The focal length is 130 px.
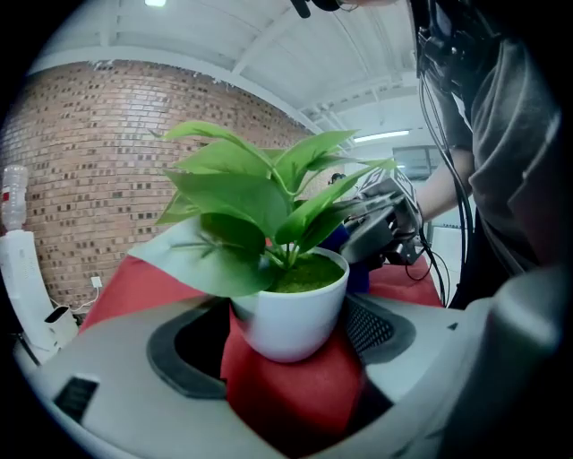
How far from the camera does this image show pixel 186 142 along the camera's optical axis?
107.8cm

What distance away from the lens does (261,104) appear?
1.70 m

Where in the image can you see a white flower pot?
(294, 310)

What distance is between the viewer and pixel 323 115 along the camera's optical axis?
2369mm

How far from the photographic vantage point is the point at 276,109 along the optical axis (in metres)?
1.92

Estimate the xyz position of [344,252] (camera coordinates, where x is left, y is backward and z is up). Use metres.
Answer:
(-0.063, -0.146, -0.030)

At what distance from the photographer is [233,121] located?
1.42m

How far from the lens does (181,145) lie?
104.4 centimetres

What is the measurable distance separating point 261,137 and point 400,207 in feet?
6.96

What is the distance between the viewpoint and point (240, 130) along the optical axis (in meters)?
1.51

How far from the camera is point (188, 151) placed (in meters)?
1.11

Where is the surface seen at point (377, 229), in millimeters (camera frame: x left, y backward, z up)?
(-104, -142, -4)

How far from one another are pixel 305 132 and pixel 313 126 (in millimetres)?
385
